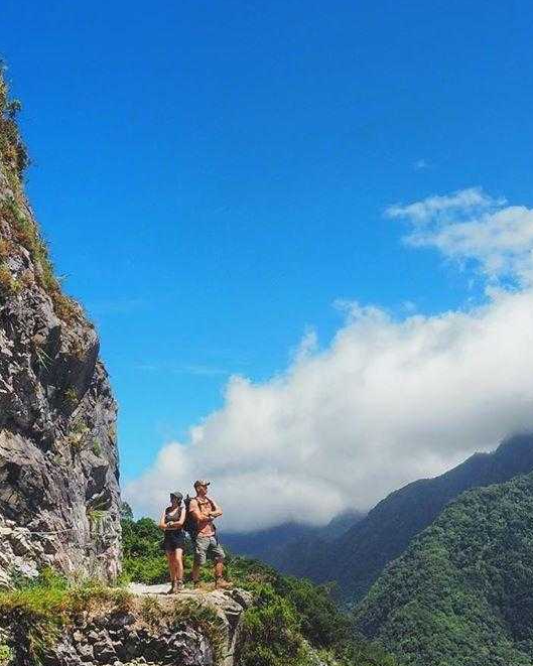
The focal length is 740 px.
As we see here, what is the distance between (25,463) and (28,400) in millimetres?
1875

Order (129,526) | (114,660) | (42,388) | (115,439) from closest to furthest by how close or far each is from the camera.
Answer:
(114,660)
(42,388)
(115,439)
(129,526)

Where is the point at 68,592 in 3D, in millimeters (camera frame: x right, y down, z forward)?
(-3624, 4859, 14669)

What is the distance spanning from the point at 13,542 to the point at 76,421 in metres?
6.76

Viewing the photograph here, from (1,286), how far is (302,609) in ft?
135

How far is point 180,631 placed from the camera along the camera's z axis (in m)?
15.2

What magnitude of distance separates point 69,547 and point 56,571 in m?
2.19

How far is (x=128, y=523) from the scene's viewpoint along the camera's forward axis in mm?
51110

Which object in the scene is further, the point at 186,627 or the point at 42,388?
the point at 42,388

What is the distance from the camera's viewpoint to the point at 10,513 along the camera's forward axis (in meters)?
20.8

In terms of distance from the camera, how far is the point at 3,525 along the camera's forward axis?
2008 cm

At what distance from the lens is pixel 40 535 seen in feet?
70.7

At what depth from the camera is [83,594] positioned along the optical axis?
580 inches

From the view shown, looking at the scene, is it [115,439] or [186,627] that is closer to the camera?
[186,627]

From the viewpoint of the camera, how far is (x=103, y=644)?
14501 mm

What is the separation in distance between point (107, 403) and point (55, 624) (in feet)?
57.8

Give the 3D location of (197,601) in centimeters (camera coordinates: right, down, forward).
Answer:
(-131, 546, 1562)

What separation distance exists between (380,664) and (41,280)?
55047 mm

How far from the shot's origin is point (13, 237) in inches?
904

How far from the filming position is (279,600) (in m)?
21.4

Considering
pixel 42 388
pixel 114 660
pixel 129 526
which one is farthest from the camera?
pixel 129 526

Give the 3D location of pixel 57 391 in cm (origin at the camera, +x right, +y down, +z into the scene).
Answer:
(-663, 187, 2524)

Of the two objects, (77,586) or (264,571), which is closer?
(77,586)
